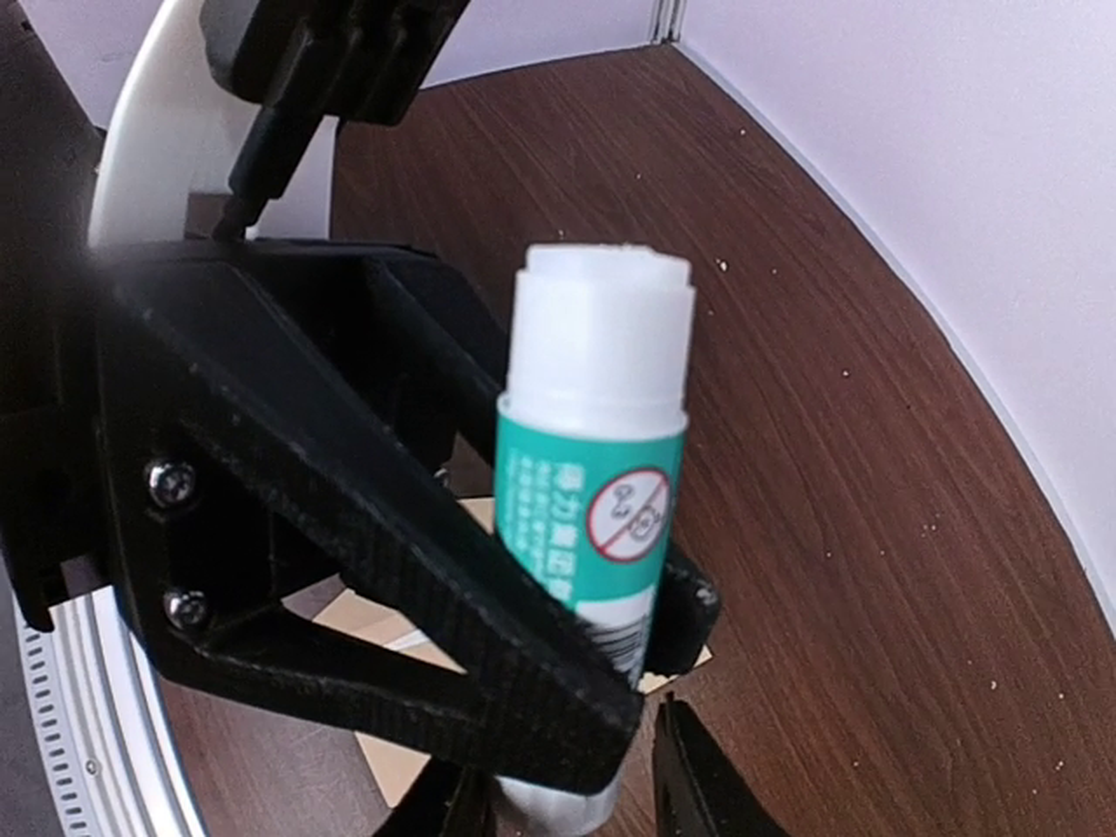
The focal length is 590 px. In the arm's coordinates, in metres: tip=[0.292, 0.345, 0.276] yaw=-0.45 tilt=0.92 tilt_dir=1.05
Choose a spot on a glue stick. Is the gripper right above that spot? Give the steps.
Glue stick: pixel (590, 435)
Where the gripper would land: (576, 731)
Error right in the image ≈ -0.003 m
Error up in the image ≈ 0.027 m
Image right, in the arm's axes = (cos(yaw), sin(yaw)) = (cos(-0.45), sin(-0.45)) = (0.900, -0.435)
Image up, in the arm's axes = (-sin(yaw), cos(yaw)) = (0.435, 0.900)
Move = error right · image right + error up · image up = -0.003 · (0.900, -0.435) + 0.027 · (0.435, 0.900) = (0.009, 0.026) m
Goal = tip + move = (0.292, 0.345) + (0.009, 0.026) = (0.301, 0.371) m
Length of the move = √(0.009² + 0.026²) = 0.028 m
Lined up (within 0.02 m)? 0.028 ≥ 0.02, so no
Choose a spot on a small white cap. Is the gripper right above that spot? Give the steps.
Small white cap: pixel (602, 318)
Where the gripper would land: (576, 731)
Error right in the image ≈ -0.003 m
Error up in the image ≈ 0.035 m
Image right, in the arm's axes = (cos(yaw), sin(yaw)) = (cos(-0.45), sin(-0.45)) = (0.900, -0.435)
Image up, in the arm's axes = (-sin(yaw), cos(yaw)) = (0.435, 0.900)
Move = error right · image right + error up · image up = -0.003 · (0.900, -0.435) + 0.035 · (0.435, 0.900) = (0.013, 0.033) m
Goal = tip + move = (0.292, 0.345) + (0.013, 0.033) = (0.305, 0.378) m
Length of the move = √(0.013² + 0.033²) = 0.035 m
Lined up (within 0.02 m)? 0.035 ≥ 0.02, so no
